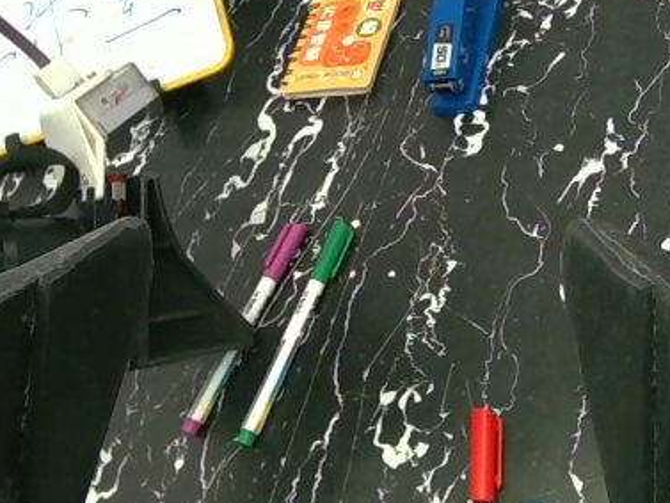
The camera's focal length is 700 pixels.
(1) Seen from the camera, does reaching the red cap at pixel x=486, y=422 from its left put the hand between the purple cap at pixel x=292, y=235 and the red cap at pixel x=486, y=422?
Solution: yes
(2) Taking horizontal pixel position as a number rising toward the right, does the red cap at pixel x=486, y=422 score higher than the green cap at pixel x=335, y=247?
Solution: yes
